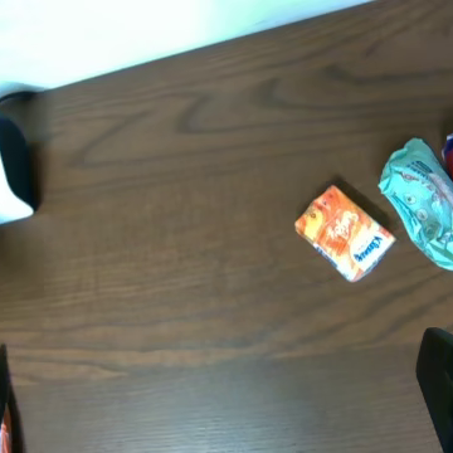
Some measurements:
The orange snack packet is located 0.296m from the end effector's fingertips.
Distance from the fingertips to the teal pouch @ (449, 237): 0.309m.
